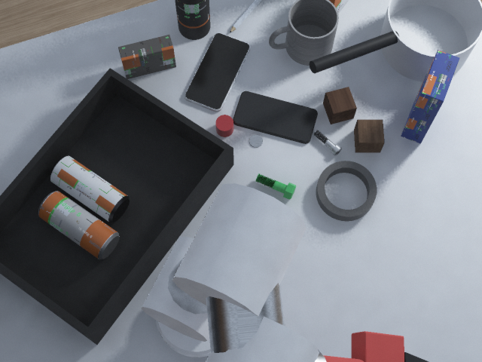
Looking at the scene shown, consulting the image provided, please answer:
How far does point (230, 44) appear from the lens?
146.5 cm

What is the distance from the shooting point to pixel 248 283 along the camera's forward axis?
77.9 cm

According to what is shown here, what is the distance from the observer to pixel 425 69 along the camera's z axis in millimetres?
1406

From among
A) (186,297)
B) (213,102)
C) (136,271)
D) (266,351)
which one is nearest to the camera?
(266,351)

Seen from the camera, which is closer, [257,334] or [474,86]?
[257,334]

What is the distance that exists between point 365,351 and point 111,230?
556 mm

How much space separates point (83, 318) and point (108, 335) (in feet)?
0.16

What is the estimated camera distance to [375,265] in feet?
4.35

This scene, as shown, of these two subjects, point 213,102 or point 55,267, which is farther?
point 213,102

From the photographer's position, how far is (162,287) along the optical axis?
1076 millimetres

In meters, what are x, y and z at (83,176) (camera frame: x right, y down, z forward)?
(-0.261, -0.008, 1.320)

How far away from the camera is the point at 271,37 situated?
1403mm

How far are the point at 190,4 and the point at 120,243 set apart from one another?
42.6 centimetres

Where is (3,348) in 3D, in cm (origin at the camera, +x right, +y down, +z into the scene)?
(-38.0, 26.8, 127.3)

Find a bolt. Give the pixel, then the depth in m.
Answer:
(277, 185), 1.354 m

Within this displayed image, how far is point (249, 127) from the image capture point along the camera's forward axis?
1407mm

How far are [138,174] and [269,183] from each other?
0.746 ft

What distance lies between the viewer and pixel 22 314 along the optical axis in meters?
1.29
